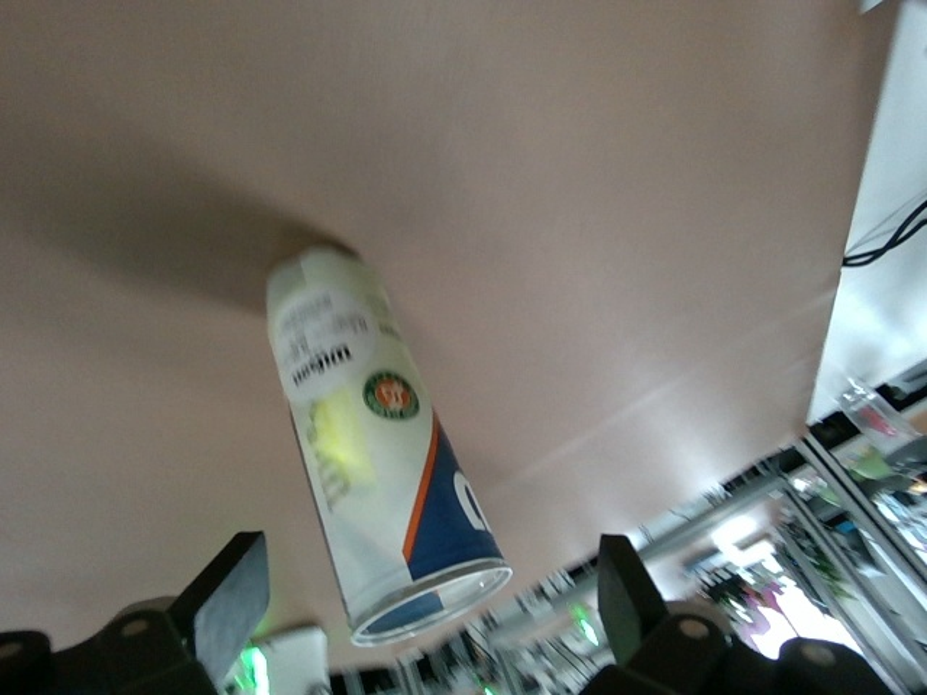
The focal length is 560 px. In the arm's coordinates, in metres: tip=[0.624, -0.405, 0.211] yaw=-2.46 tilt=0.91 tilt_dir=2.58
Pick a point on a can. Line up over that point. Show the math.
Can: at (416, 558)
Spot straight below the gripper: (275, 163)
Gap right in the image ≈ -0.002 m
Gap up in the image ≈ -0.068 m
Image right, in the arm's axes = (cos(yaw), sin(yaw)) = (cos(-2.46), sin(-2.46)) = (-0.777, -0.630)
Image up, in the arm's axes = (-sin(yaw), cos(yaw)) = (0.630, -0.777)
Move = gap right × image right + gap up × image up = -0.002 × (-0.777, -0.630) + (-0.068) × (0.630, -0.777) = (-0.041, 0.054) m
Goal = tip + move = (0.624, -0.405) + (-0.041, 0.054) = (0.583, -0.351) m
Distance to move = √((-0.041)² + 0.054²) = 0.068 m
Already lined up (within 0.02 m)? 0.068 ≥ 0.02, so no
